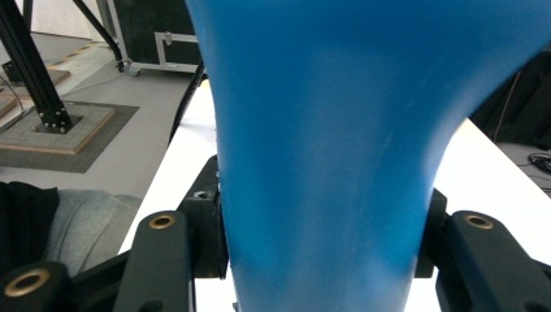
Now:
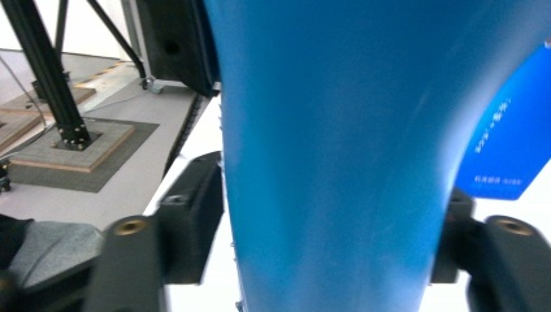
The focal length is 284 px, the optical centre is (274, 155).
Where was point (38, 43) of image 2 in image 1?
[13, 27]
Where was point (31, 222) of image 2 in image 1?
[57, 190]
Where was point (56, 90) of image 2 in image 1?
[35, 74]
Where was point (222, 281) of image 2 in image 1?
hidden
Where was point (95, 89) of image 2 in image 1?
[69, 71]
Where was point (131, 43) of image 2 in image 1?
[103, 23]
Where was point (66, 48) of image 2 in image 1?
[34, 27]
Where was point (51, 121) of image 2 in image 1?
[28, 105]
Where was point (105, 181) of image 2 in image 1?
[91, 162]
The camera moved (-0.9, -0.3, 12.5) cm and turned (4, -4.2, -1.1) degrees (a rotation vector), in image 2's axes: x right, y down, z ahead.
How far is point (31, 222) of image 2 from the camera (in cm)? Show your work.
Match in image 1: (57, 190)
Lens distortion: small
Without the rotation = (57, 190) rotated by (-4, 4.2, 1.1) degrees = (86, 204)
Parallax in x = 86 − 31 = 55 px
Pixels from centre = 86 − 274 = -188 px
Depth = (focal length × move right − pixels from centre × move ahead) / parallax = (284 × (-0.9) − (-188) × 12.5) / 55 = (-255.6 − (-2350)) / 55 = 2094.4 / 55 = 38.1 cm
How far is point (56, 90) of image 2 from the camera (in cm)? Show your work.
Match in image 1: (35, 74)
Lens distortion: small
Without the rotation = (35, 74) rotated by (-4, 4.2, 1.1) degrees = (73, 95)
Parallax in x = 73 − 56 = 17 px
Pixels from centre = 73 − 274 = -201 px
Depth = (focal length × move right − pixels from centre × move ahead) / parallax = (284 × (-0.9) − (-201) × 12.5) / 17 = (-255.6 − (-2512.5)) / 17 = 2256.9 / 17 = 132.8 cm
